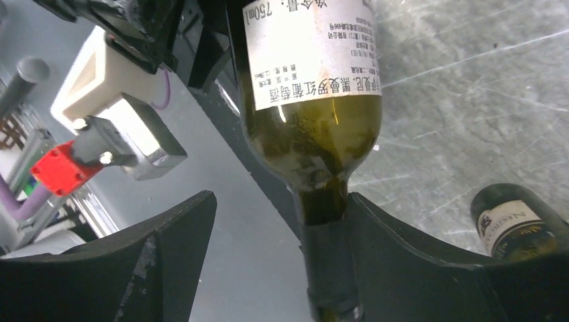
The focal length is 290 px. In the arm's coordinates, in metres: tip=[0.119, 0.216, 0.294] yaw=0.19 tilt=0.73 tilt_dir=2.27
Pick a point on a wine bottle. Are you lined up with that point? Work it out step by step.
Wine bottle: pixel (522, 229)
Going straight down, the gripper lands at: (368, 126)
Offset right in the image ≈ 0.156 m
Offset up in the image ≈ -0.067 m
Image right, in the arm's axes = (cos(yaw), sin(yaw)) = (cos(0.19), sin(0.19)) = (0.982, 0.189)
Image up, in the arm's axes = (-sin(yaw), cos(yaw)) = (-0.189, 0.982)
Move = offset right * image right + offset up * image up = 0.156 * (0.982, 0.189) + (-0.067) * (-0.189, 0.982) = (0.166, -0.036) m
Goal = tip + move = (0.119, 0.216) + (0.166, -0.036) = (0.285, 0.180) m
Distance to move = sqrt(0.166^2 + (-0.036)^2) = 0.170 m
Lined up (within 0.02 m)? 0.170 >= 0.02, so no
